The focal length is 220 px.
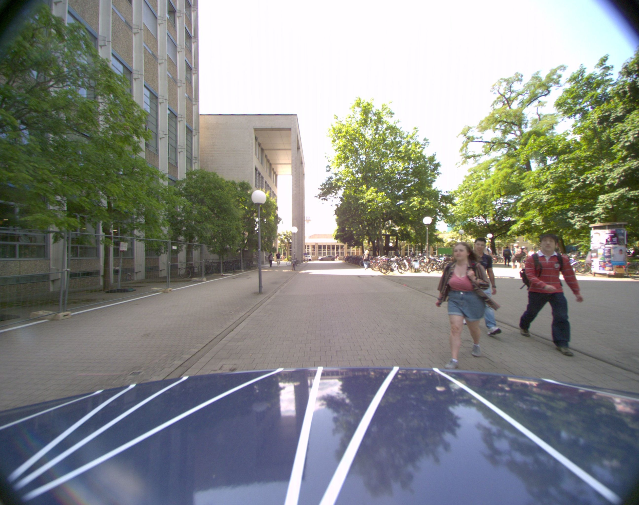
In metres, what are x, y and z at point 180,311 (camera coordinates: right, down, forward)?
(-3.98, 1.60, 6.36)

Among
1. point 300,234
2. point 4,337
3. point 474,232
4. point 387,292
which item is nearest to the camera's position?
point 4,337

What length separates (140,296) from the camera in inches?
330

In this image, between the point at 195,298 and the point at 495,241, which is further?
the point at 495,241

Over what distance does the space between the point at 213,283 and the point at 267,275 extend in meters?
4.91

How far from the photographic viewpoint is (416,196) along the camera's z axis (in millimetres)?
24130

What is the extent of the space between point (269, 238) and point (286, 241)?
32.1 metres

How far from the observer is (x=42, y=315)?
5773 millimetres

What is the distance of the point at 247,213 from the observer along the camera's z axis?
19.2 metres

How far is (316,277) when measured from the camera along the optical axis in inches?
607

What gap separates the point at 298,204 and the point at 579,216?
91.8 feet

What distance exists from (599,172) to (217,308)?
66.7 feet

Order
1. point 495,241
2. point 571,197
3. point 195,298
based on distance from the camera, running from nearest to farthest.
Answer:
1. point 195,298
2. point 571,197
3. point 495,241

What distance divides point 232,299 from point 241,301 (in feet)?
1.55

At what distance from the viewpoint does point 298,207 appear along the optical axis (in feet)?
110

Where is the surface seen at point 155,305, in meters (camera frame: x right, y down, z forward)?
(-5.24, 1.58, 7.11)

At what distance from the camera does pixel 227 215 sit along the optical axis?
1500 centimetres

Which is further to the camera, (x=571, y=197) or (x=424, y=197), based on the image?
(x=424, y=197)

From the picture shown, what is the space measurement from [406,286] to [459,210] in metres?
33.8

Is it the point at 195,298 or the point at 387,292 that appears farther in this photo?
the point at 387,292

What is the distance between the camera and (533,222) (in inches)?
638

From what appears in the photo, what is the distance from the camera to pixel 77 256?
43.9 ft

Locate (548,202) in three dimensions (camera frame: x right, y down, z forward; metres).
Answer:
(13.92, -3.22, 13.69)
